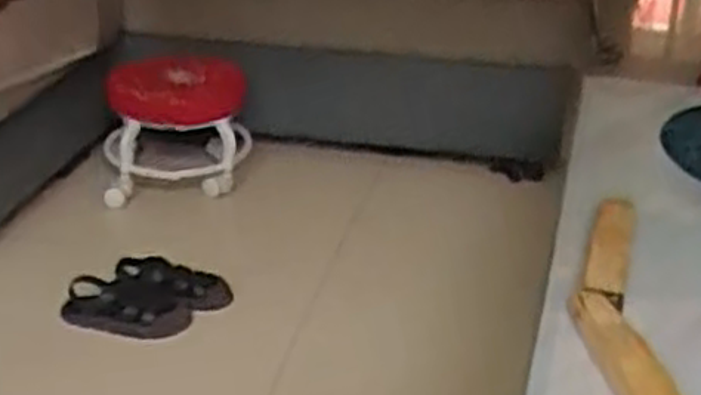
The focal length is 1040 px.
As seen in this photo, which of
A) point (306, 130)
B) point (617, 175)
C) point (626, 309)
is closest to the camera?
point (626, 309)

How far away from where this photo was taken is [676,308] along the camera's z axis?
3.501ft

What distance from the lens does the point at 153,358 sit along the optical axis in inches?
68.38

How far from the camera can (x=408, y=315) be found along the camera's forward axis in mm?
1779

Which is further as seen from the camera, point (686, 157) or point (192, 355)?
point (192, 355)

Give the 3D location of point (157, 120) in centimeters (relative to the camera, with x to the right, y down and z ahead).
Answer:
(-41.7, -16.6, 221.5)

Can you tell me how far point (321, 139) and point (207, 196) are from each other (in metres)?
0.356

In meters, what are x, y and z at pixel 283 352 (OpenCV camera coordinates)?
(-0.114, 0.261, 1.744)

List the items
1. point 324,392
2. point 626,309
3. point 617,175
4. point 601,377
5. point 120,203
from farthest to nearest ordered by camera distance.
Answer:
point 120,203 > point 324,392 > point 617,175 > point 626,309 > point 601,377

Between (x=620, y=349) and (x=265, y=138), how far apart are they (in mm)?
1519

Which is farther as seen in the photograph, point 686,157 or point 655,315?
point 686,157

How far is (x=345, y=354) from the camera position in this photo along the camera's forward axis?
1.738 m

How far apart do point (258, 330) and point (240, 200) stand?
472 millimetres

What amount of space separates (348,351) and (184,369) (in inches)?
10.88

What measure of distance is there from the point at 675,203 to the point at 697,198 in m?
0.043

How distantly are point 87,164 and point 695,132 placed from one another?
1.189m

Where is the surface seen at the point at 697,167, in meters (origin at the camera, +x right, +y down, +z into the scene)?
(0.477, -0.041, 1.466)

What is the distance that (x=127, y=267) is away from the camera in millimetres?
1783

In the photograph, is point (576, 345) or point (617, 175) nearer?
point (576, 345)

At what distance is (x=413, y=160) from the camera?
2432 millimetres

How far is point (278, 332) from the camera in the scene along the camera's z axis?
175.2cm

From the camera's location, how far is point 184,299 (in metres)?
1.748

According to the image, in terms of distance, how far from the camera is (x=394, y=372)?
173.0 centimetres
